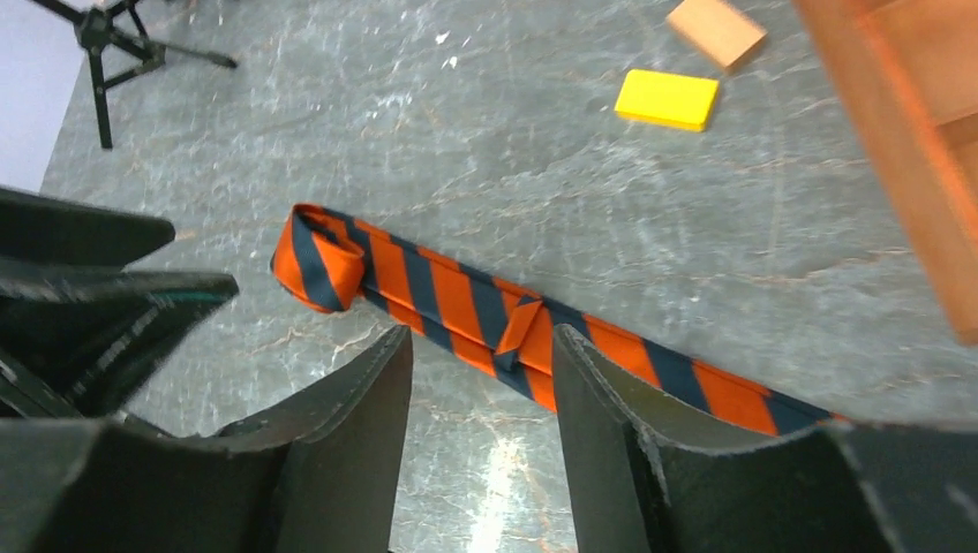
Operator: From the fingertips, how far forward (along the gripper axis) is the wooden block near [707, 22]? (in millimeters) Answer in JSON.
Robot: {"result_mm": 203}
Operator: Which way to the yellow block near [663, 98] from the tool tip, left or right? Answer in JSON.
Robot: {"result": "right"}
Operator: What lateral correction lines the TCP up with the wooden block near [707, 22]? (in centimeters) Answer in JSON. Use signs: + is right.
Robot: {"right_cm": 12.4}
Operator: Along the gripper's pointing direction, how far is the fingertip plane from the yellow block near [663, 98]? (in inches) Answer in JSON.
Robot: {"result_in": 6.8}
